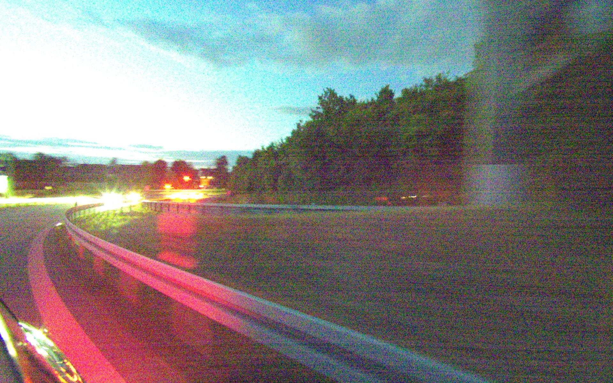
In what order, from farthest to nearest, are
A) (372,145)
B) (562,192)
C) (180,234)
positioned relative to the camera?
(372,145) → (180,234) → (562,192)

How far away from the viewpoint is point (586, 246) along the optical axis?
11.6ft

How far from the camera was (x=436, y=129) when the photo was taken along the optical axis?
2740cm

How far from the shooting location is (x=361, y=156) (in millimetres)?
29861

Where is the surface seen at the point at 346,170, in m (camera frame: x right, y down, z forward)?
(4.46, -1.88, 31.38)

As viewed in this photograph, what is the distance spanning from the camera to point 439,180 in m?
25.3

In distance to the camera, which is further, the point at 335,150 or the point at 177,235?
the point at 335,150

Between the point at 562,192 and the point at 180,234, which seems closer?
the point at 562,192

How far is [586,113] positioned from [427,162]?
2350cm

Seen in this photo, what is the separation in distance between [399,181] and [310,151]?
36.1 feet

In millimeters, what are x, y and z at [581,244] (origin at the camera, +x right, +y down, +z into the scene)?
(3135, 592, 3564)

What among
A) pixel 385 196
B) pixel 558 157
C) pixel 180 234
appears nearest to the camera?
pixel 558 157

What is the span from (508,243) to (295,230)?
3.61m

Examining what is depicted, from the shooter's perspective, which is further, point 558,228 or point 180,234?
point 180,234

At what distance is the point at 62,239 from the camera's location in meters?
10.4

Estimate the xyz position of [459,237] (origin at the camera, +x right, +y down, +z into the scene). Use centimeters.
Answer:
(219, 64, 441)

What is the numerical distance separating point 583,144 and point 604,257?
2370 mm

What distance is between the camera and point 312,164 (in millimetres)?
34063

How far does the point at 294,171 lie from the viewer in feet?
123

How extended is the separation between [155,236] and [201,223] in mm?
1402

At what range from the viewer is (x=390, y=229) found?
5.20m

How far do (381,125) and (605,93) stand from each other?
3249 centimetres

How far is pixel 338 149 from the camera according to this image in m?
33.7
